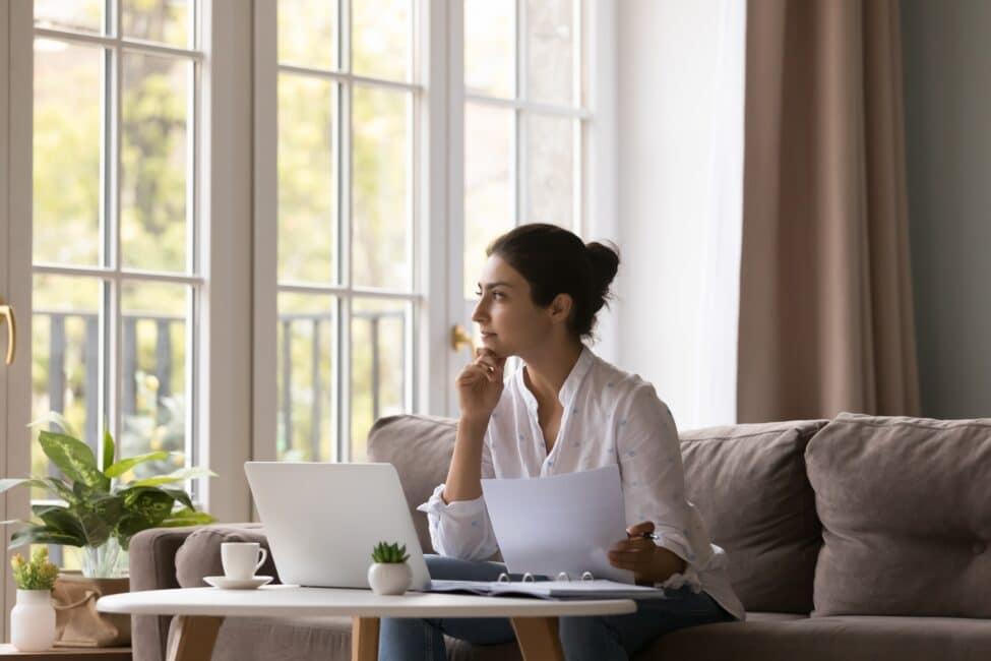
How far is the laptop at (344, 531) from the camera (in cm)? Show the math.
Edges: (245, 463), (429, 581)
Physical span ≈ 29.8 cm
Span in the image = sqrt((429 - 245)^2 + (581 - 463)^2) = 219 px
Focal length ≈ 2590 px
Distance from the camera = focal length * physical span / span in the image = 2590 * 29.8 / 219 = 352.4 cm
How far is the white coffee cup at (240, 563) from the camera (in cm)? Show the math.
Edges: (221, 560), (266, 560)
Physical span ≈ 6.2 cm
Span in the image = 266 - 221 = 45 px
Distance from the camera = focal length * physical span / span in the image = 2590 * 6.2 / 45 = 356.8 cm
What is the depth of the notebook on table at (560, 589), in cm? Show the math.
Edges: (427, 589), (662, 591)
Physical span ≈ 29.9 cm
Span in the image = sqrt((662 - 427)^2 + (591 - 589)^2) = 235 px
Distance from the camera = focal length * physical span / span in the image = 2590 * 29.9 / 235 = 329.5 cm
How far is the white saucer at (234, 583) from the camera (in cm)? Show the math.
Edges: (203, 580), (272, 580)
Physical span ≈ 9.6 cm
Span in the image = 272 - 203 = 69 px
Distance from the camera = focal length * physical span / span in the image = 2590 * 9.6 / 69 = 360.3 cm
